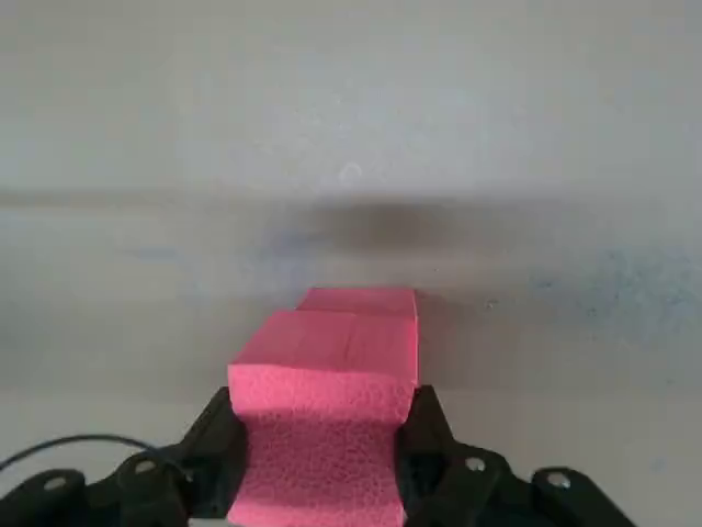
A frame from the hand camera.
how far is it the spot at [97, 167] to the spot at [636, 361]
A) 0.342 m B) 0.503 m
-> A)
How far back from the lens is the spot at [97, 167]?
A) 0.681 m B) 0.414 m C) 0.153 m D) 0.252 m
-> D)
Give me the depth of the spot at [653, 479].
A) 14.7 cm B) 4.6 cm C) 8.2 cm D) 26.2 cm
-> D)
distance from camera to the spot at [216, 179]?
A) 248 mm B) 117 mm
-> A)
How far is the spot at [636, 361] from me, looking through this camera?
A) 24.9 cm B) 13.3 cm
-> A)
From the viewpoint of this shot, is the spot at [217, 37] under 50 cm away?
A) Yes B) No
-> A)
